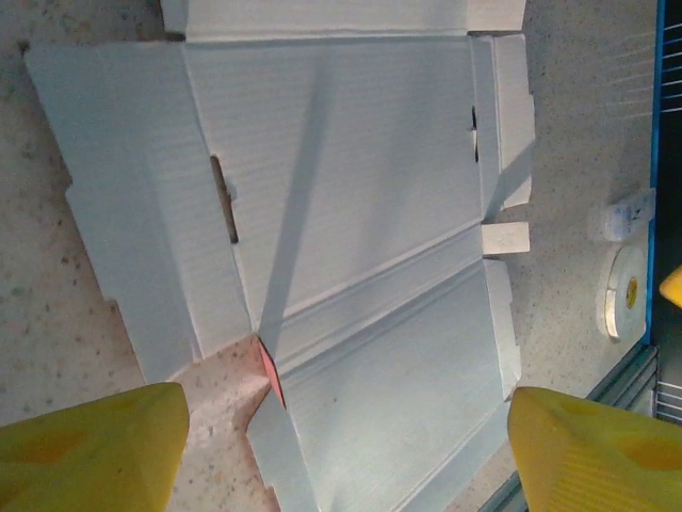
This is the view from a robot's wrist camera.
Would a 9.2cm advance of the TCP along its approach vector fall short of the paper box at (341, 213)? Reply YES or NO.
YES
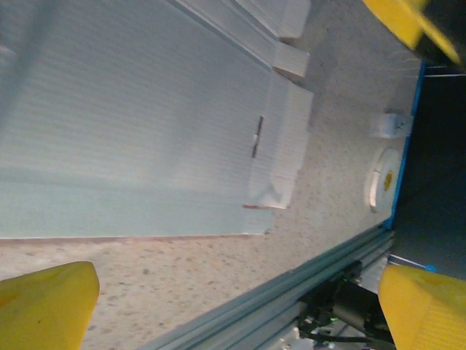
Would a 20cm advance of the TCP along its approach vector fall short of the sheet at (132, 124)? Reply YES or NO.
NO
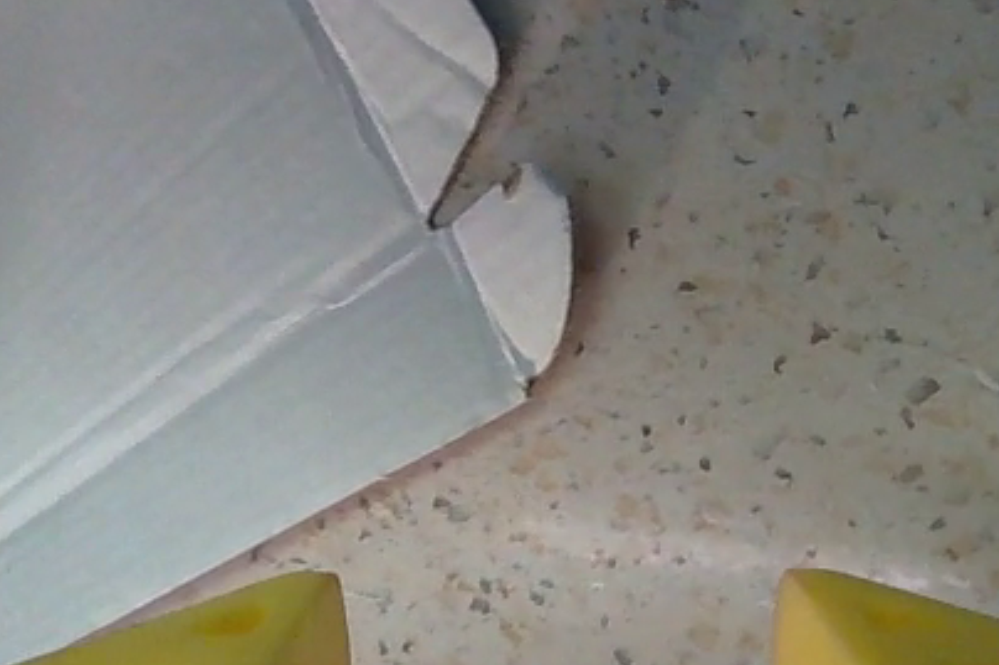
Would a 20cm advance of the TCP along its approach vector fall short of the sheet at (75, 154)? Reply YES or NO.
NO
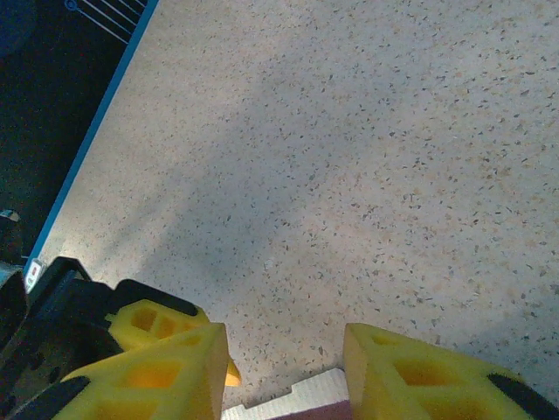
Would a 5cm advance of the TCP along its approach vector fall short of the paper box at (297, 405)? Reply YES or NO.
YES
